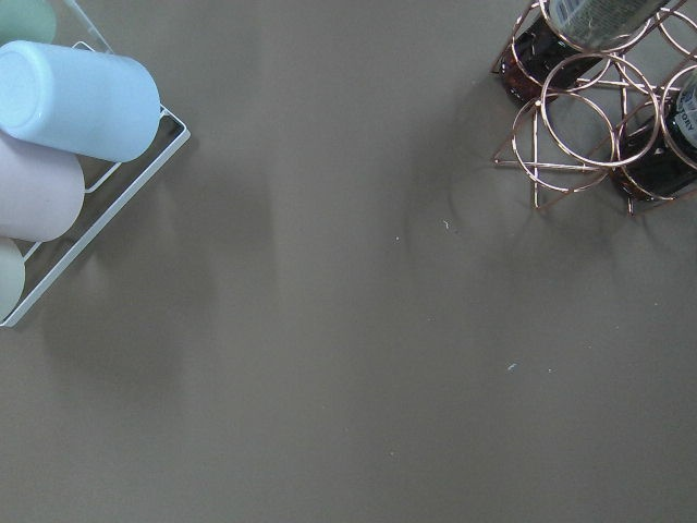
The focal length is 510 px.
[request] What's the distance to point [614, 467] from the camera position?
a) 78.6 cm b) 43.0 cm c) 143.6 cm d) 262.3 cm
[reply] b)
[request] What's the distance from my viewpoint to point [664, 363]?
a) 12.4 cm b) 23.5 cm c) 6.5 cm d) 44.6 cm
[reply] d)
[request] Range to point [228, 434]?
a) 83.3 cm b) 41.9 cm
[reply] b)
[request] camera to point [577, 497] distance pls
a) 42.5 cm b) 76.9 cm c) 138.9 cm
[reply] a)
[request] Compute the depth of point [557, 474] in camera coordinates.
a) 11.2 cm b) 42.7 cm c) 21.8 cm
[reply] b)
